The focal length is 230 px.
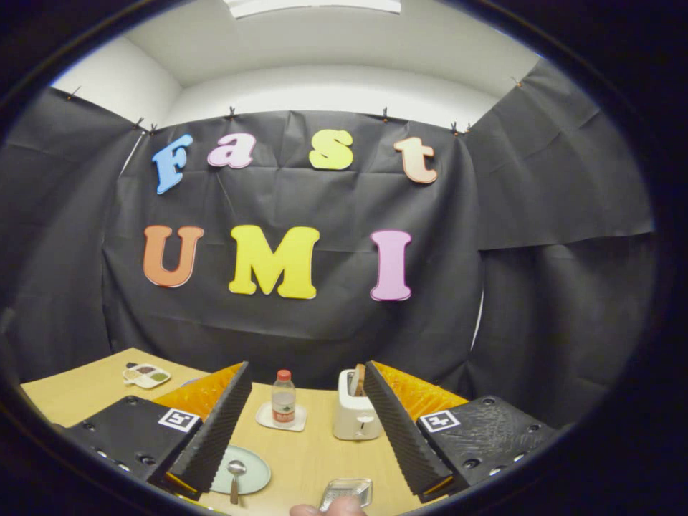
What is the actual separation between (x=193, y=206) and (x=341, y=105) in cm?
95.2

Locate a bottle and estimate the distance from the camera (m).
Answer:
(282, 398), 0.412 m

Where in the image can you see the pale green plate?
(255, 472)

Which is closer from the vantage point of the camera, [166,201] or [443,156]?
[166,201]

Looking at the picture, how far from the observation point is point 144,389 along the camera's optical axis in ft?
1.255

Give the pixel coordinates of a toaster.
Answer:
(355,416)

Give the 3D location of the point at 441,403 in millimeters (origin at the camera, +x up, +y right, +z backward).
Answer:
(-79, 51, -82)

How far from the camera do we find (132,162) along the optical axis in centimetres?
70.5

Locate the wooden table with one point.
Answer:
(307,459)

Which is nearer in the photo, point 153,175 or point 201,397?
point 201,397

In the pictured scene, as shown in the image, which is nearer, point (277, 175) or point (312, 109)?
point (277, 175)

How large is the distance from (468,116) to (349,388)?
1.794 m

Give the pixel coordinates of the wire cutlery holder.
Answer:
(346,492)

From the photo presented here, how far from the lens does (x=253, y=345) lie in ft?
2.525

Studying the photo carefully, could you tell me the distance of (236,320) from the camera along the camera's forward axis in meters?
0.778

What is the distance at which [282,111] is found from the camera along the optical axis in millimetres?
897

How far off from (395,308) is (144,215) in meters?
1.192

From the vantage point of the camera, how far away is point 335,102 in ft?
3.196

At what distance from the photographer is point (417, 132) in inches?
39.31

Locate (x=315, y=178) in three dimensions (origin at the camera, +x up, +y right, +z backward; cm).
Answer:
(37.5, -10.7, -88.7)

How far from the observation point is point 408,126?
100.4 centimetres

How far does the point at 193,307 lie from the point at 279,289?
0.369m
